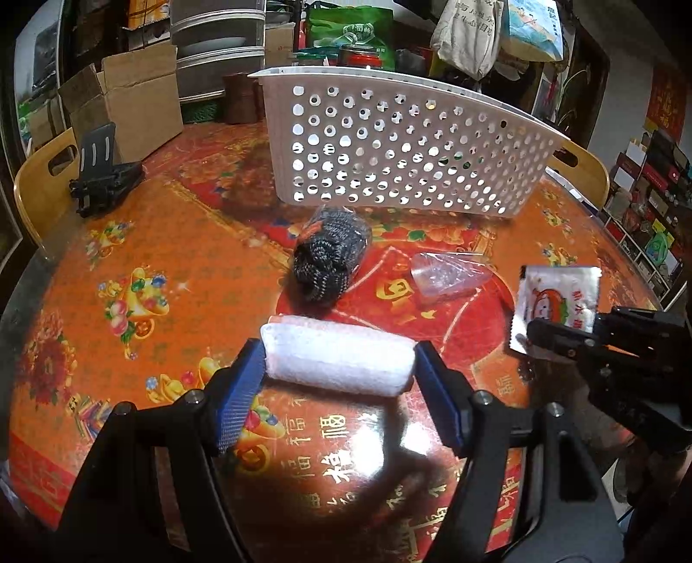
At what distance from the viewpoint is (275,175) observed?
204mm

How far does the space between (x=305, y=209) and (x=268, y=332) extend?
0.147m

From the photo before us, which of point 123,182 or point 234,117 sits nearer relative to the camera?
point 123,182

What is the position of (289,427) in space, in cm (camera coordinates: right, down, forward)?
(-2.3, 7.5, 11.3)

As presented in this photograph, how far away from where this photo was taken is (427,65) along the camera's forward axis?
894 mm

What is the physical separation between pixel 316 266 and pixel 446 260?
0.332 feet

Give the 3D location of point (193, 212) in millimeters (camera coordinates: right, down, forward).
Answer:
(-137, -58, 224)

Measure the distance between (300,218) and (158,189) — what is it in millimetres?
190

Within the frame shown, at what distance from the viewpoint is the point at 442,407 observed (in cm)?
7.6

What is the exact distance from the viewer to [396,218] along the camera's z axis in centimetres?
23.7

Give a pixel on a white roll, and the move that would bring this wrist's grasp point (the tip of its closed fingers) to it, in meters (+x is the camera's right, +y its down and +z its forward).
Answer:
(337, 362), offset (0.000, 0.001, -0.025)

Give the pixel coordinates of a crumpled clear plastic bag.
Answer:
(450, 277)

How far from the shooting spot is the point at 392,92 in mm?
142

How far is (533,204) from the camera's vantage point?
12.08 inches

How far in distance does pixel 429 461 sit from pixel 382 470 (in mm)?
25

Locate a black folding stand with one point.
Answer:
[102, 173]

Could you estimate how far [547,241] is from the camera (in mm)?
244

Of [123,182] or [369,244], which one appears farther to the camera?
[123,182]

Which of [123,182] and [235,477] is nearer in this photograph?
[235,477]

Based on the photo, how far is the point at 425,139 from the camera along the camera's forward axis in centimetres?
17.2

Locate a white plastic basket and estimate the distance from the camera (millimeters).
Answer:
[402, 147], 181 millimeters
